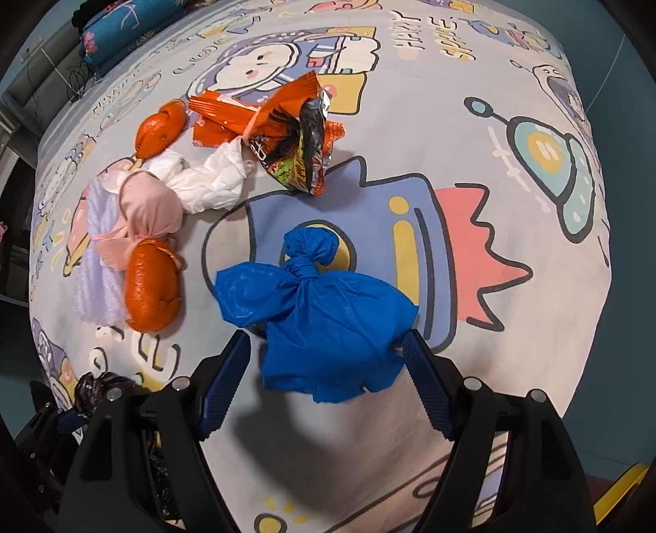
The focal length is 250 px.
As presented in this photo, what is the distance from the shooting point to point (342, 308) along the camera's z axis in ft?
0.358

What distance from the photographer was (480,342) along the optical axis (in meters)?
0.119

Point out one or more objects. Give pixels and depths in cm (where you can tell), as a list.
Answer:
- knotted blue bag (320, 320): 10.8 cm
- folded blue patterned quilt (122, 29)

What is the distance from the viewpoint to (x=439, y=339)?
0.124 meters

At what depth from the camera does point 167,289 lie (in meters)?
0.137

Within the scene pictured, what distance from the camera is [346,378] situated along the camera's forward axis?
11.0 centimetres

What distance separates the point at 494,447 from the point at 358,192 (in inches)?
7.30

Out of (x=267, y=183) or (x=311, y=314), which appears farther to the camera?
(x=267, y=183)

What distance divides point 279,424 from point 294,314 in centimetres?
6.8

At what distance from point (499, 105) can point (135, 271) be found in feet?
1.119

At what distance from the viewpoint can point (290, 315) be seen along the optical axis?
11.3 centimetres

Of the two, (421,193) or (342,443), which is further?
(421,193)

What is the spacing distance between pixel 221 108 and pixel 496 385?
254 mm

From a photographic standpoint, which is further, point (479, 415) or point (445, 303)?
point (445, 303)

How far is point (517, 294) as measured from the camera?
0.123 m

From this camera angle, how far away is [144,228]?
0.446 ft

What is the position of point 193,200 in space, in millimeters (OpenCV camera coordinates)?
(-95, -46, 156)

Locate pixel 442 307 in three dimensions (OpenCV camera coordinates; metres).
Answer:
(0.064, 0.023, 0.129)
